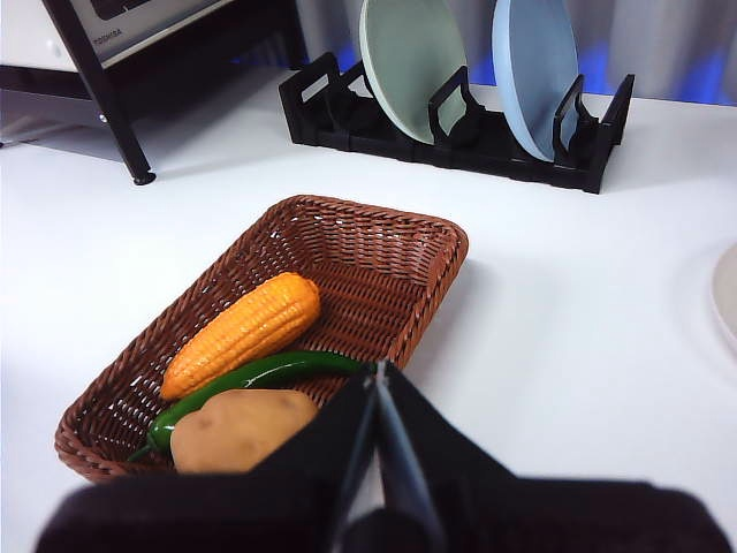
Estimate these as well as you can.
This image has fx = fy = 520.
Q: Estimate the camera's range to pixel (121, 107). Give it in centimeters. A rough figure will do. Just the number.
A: 62
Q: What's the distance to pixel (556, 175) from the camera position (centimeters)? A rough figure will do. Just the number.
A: 56
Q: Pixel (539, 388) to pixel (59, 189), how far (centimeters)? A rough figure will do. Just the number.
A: 67
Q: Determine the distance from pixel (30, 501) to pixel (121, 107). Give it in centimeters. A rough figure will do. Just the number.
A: 44
